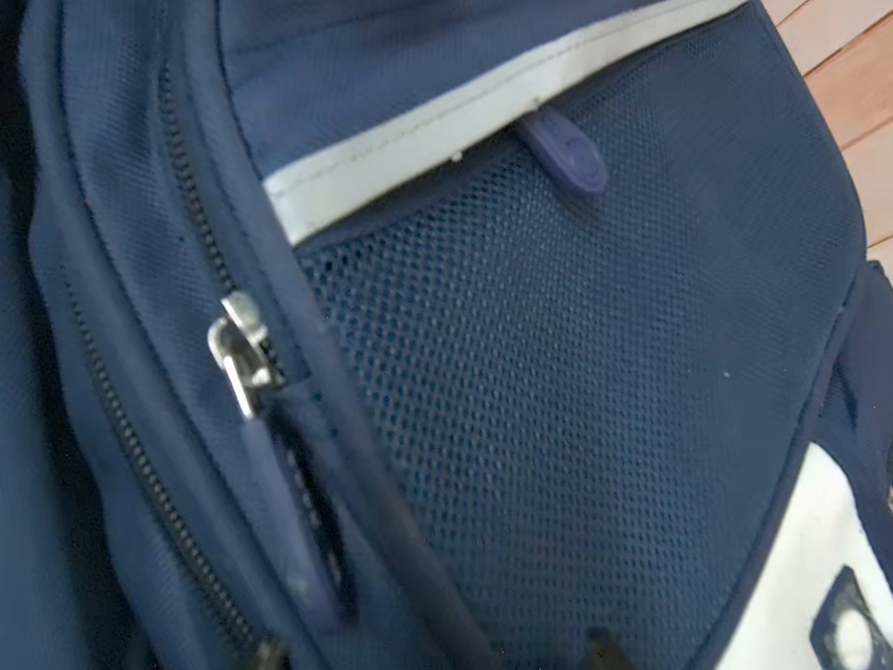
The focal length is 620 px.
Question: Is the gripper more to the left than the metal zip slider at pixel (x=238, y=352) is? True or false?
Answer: False

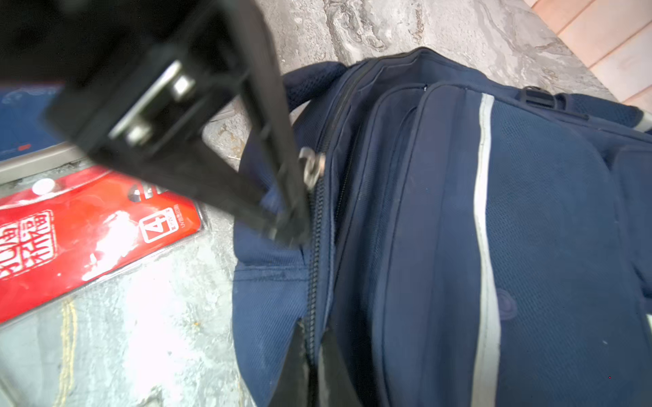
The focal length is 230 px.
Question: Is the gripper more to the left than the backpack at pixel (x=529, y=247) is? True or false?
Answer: True

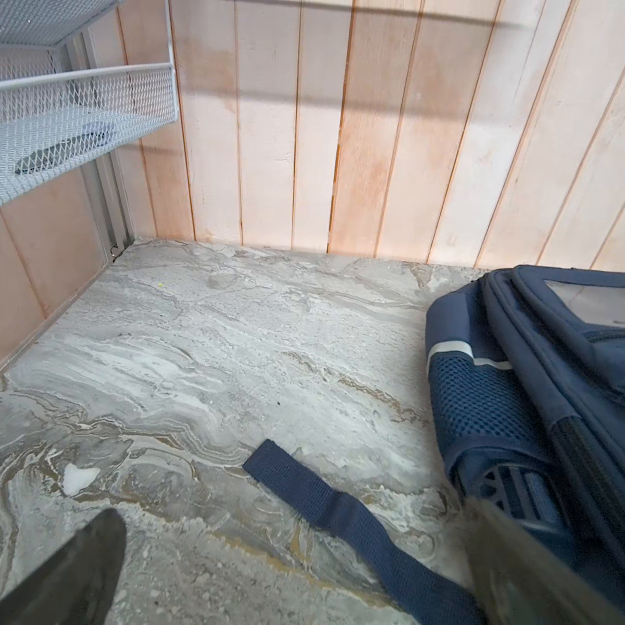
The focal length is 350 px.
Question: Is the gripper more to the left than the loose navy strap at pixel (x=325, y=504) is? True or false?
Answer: True

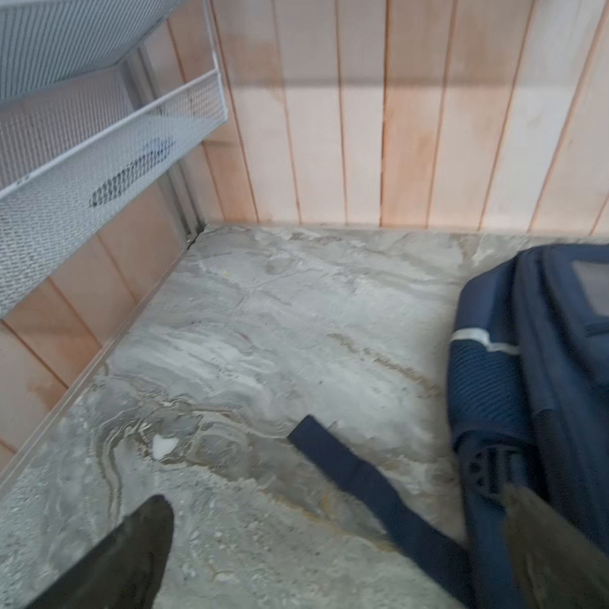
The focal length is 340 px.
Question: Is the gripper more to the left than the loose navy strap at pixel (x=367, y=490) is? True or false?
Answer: True

